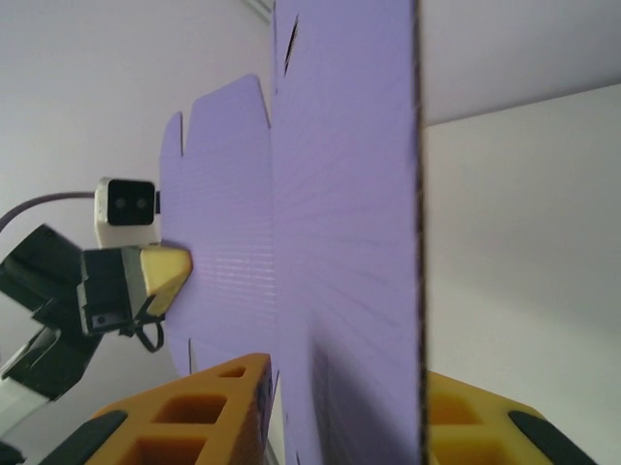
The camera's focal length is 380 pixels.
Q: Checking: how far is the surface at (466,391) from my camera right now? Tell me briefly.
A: Seen from the camera, the surface at (466,391) lies at a depth of 0.071 m.
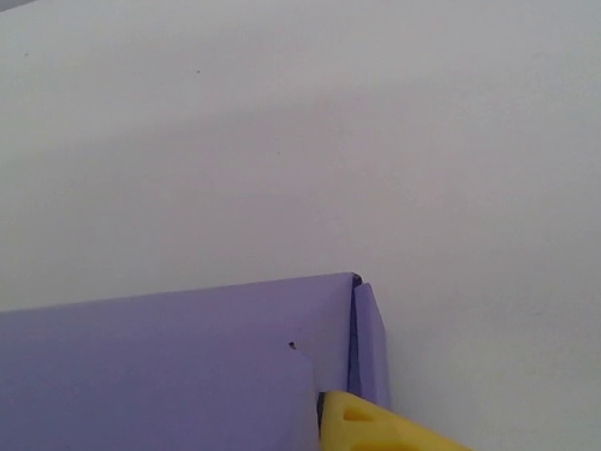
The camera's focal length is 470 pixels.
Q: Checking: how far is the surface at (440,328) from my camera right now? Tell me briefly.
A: Seen from the camera, the surface at (440,328) lies at a depth of 0.188 m.
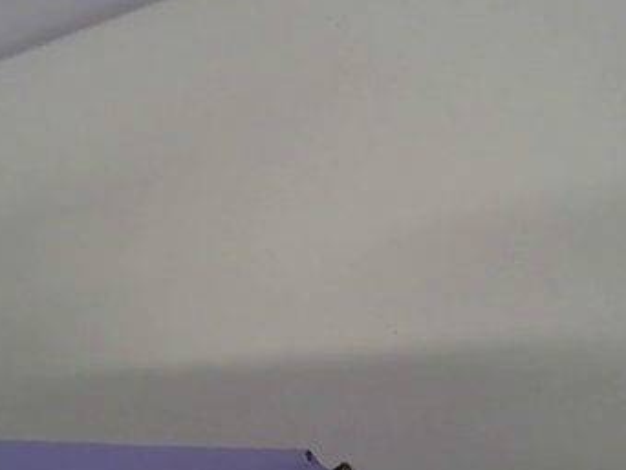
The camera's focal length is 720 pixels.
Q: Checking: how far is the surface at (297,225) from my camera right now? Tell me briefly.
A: Seen from the camera, the surface at (297,225) lies at a depth of 0.289 m.
